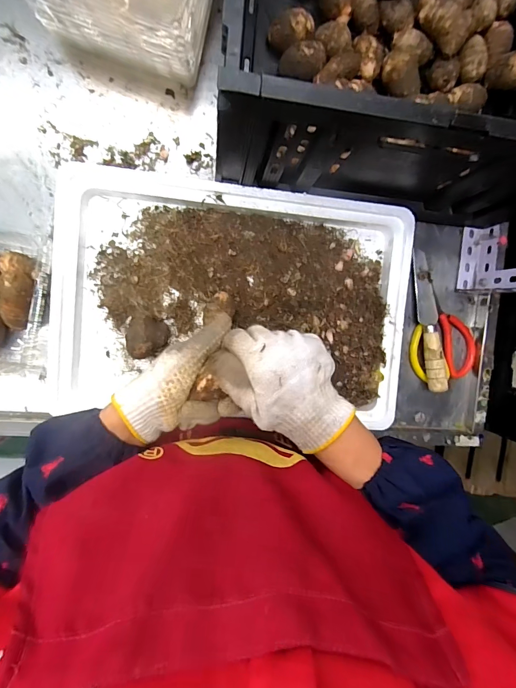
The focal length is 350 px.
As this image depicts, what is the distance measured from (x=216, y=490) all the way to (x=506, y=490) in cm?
145.6

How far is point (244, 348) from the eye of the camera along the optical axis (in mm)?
296

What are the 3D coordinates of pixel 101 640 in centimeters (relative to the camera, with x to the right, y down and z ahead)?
(-7.1, 13.5, 16.0)

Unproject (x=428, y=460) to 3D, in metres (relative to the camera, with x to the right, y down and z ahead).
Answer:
(0.162, 0.111, 0.335)

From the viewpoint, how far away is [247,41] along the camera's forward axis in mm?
463

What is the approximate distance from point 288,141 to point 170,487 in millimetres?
314

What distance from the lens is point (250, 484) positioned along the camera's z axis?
0.248 m

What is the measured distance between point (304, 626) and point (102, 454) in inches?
8.05

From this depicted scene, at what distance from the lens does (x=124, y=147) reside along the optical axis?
453 mm

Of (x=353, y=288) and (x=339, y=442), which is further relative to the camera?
(x=353, y=288)

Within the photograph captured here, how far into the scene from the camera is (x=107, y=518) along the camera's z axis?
0.700ft

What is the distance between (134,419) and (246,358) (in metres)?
0.113

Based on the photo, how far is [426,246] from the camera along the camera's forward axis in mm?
523

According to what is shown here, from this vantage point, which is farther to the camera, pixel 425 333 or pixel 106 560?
pixel 425 333

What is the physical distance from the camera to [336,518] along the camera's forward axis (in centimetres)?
24.7

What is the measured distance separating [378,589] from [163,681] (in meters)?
0.123

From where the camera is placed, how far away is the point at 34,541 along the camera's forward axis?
0.652 feet

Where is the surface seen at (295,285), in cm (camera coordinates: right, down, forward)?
(5.0, -7.8, 47.0)

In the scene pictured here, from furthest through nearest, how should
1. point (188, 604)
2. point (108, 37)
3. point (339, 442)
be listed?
point (108, 37)
point (339, 442)
point (188, 604)

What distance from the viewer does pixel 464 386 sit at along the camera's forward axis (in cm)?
53.2

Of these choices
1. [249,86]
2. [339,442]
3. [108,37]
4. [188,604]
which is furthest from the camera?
[108,37]

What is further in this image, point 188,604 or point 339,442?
point 339,442

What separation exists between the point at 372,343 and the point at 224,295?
0.687 feet
